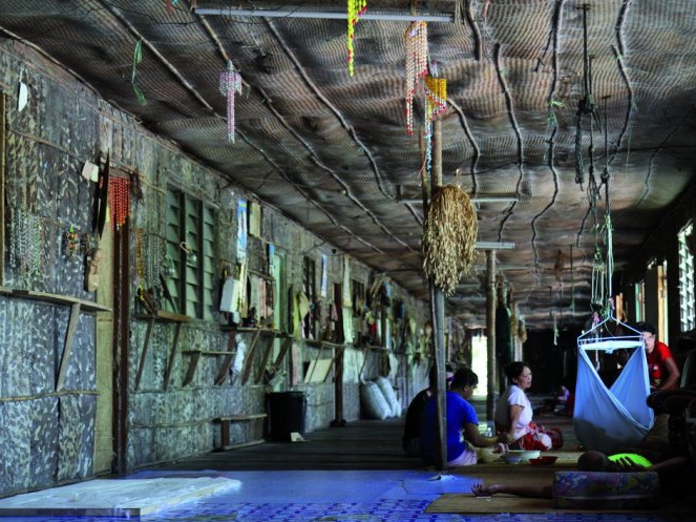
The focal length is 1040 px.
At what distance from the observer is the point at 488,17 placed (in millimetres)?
6652

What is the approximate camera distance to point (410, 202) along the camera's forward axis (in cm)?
1198

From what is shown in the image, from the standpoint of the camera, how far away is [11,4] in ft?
21.0

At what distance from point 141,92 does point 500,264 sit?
12250 mm

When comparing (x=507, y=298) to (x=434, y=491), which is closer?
(x=434, y=491)

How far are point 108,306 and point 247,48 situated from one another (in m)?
2.61

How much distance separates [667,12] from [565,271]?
46.1 feet

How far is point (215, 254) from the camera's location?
11240 millimetres

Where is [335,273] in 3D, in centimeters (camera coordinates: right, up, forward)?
(-21, -22, 1781)

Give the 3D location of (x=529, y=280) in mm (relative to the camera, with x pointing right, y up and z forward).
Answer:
(3963, -436, 22554)

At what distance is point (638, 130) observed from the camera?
962 cm

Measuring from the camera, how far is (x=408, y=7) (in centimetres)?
610

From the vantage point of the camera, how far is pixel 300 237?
1544 centimetres

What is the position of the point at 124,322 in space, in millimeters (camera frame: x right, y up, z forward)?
(-1853, -513, 8717)

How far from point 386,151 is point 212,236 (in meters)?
2.17

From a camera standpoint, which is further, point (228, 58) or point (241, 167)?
point (241, 167)

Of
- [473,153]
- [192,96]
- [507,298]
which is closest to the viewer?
[192,96]

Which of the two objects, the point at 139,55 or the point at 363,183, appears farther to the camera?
the point at 363,183

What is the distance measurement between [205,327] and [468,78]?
431 cm

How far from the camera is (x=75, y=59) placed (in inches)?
296

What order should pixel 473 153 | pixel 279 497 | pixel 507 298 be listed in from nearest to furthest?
pixel 279 497 → pixel 473 153 → pixel 507 298

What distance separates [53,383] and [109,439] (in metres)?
1.27

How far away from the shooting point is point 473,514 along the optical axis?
583 centimetres
